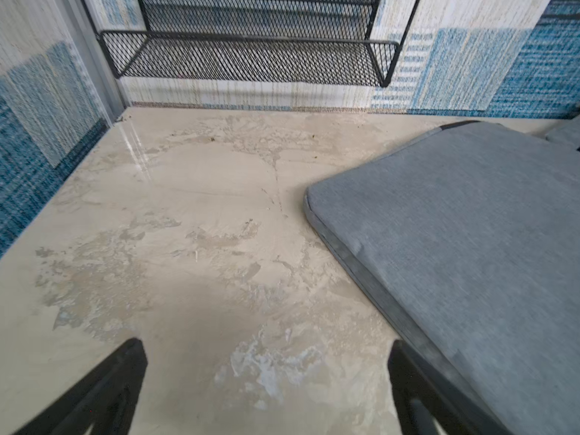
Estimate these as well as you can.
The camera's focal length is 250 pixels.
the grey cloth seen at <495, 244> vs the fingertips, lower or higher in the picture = higher
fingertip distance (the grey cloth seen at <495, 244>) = 211mm
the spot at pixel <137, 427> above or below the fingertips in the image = below
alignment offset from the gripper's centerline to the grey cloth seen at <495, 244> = 180mm to the right; 25mm down
